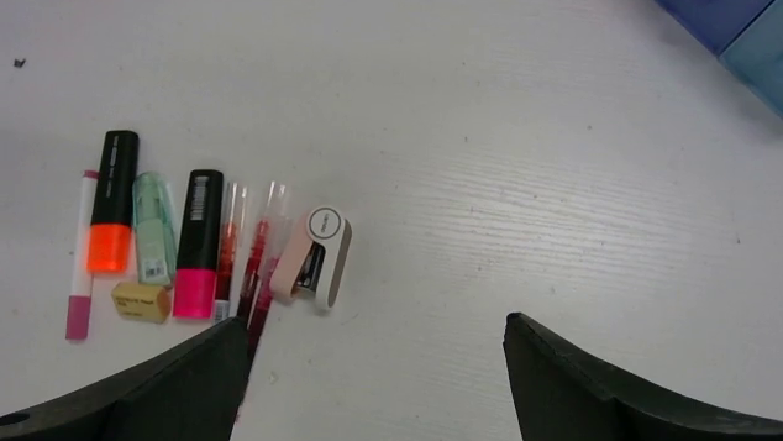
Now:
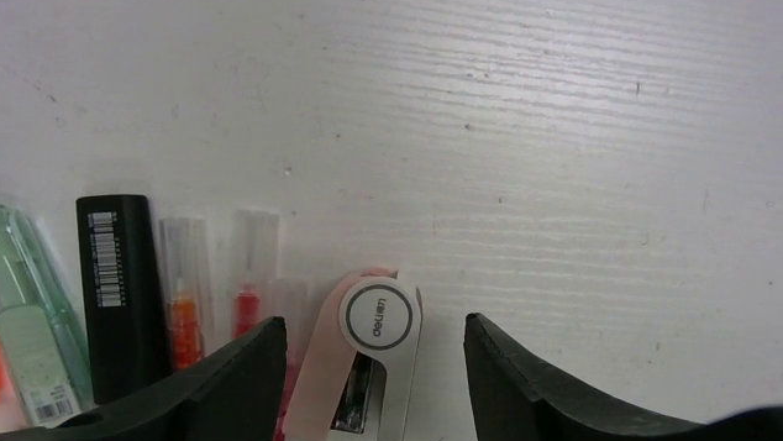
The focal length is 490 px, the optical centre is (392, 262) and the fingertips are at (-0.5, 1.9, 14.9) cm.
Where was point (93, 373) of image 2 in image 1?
[178, 254]
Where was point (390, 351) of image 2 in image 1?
[328, 240]
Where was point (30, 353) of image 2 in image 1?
[149, 242]
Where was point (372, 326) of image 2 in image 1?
[321, 227]
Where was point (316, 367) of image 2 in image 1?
[290, 252]
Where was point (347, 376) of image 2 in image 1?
[306, 256]
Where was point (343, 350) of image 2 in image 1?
[306, 241]
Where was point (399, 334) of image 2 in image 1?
[333, 231]
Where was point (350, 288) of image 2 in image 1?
[313, 209]
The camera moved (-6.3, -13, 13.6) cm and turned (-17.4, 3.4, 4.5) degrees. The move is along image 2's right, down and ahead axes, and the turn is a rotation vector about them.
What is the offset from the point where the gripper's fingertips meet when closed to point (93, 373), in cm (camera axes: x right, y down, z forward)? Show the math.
Same point in image 1: (178, 254)
Lens distortion: small
With the camera's turn undone = (178, 254) rotated by (17.4, -3.4, -4.5) degrees = (125, 117)
Disparity in y = 117 − 373 = -256 px
Pixels from centre = 117 − 262 = -145 px
Depth = (focal length × move down − pixels from centre × move ahead) / disparity = (490 × (-13) − (-145) × 13.6) / (-256) = (-6370 − (-1972)) / (-256) = -4398 / (-256) = 17.2 cm
Right of the camera ≈ -10.7 cm
Down from the camera ≈ 3.9 cm
Offset = (right, down, depth) − fingertips = (-10.7, 3.9, 17.2) − (-0.5, 1.9, 14.9) = (-10.2, 2.0, 2.3) cm
Is that point where the fingertips would close? no
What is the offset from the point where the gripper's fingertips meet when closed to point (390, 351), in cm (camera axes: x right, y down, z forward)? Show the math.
Same point in image 1: (328, 240)
Lens distortion: small
With the camera's turn undone = (328, 240) rotated by (17.4, -3.4, -4.5) degrees = (285, 90)
Disparity in y = 90 − 351 = -261 px
Pixels from centre = 90 − 262 = -172 px
Depth = (focal length × move down − pixels from centre × move ahead) / disparity = (490 × (-13) − (-172) × 13.6) / (-261) = (-6370 − (-2339.2)) / (-261) = -4030.8 / (-261) = 15.4 cm
Right of the camera = (x − centre x) × depth / focal length = (390 − 392) × 15.4 / 490 = -0.1 cm
Down from the camera = (y − centre y) × depth / focal length = (351 − 262) × 15.4 / 490 = 2.8 cm
Offset = (right, down, depth) − fingertips = (-0.1, 2.8, 15.4) − (-0.5, 1.9, 14.9) = (0.4, 0.9, 0.5) cm
Is that point where the fingertips would close? yes
